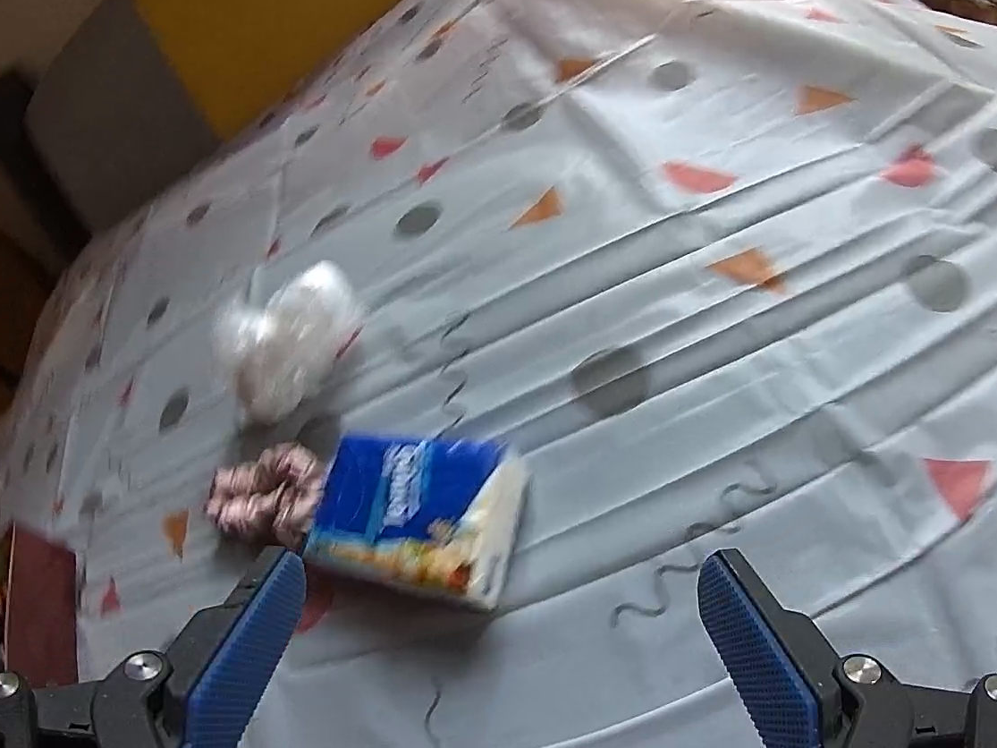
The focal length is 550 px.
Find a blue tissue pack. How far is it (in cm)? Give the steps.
Position in the image: (420, 515)
Endpoints: (398, 587), (435, 438)
Size in the image = √((435 - 398)² + (587 - 438)²) = 154 px
Physical size ≈ 5.2 cm
Distance from the camera = focal length × physical size / size in the image = 550 × 5.2 / 154 = 18.6 cm
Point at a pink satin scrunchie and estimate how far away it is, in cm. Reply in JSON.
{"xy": [266, 499], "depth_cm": 22.2}
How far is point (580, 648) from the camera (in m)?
0.157
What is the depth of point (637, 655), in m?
0.149
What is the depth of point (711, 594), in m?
0.105
